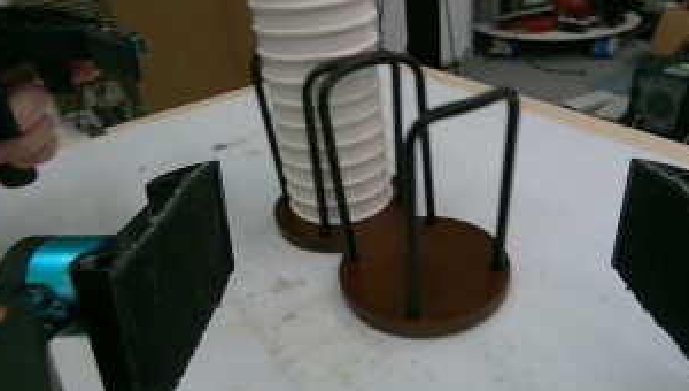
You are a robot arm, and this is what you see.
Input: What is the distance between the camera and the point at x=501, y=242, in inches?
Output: Estimated at 11.2 inches.
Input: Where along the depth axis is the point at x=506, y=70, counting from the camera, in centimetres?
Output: Estimated at 263.8 centimetres.
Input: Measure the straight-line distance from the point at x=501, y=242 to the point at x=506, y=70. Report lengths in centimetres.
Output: roughly 257.6 centimetres
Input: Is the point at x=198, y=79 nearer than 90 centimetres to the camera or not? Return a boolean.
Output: false
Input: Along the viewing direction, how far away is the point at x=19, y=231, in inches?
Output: Roughly 16.9 inches from the viewpoint.
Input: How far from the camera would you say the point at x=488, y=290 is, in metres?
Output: It's roughly 0.280 metres from the lens.
